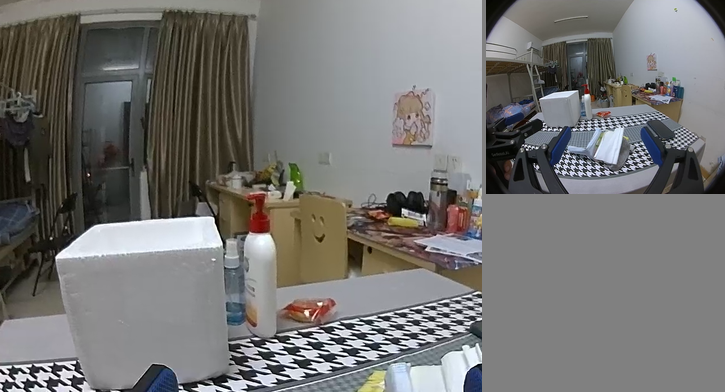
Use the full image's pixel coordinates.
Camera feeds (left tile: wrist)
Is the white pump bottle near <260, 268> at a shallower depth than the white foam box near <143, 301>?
No

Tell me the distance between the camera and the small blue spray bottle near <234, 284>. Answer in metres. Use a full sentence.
From the lens, the small blue spray bottle near <234, 284> is about 0.49 m away.

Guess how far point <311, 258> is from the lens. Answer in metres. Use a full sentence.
The camera sees point <311, 258> at a depth of 1.42 m.

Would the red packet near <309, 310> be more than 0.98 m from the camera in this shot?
No

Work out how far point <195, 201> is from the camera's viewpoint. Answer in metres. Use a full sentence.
The camera is separated from point <195, 201> by 3.44 m.

